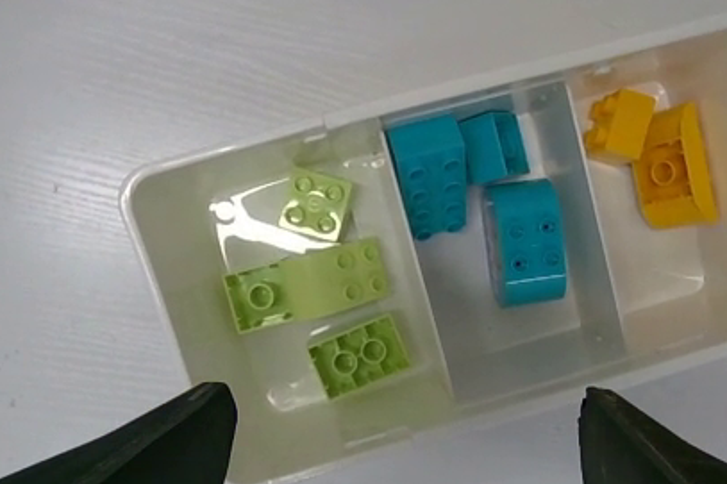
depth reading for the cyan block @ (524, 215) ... 34.1 centimeters
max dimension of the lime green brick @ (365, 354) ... 4.7 centimeters
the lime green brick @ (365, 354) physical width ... 3.1 centimeters
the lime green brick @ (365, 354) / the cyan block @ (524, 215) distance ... 10.9 centimeters
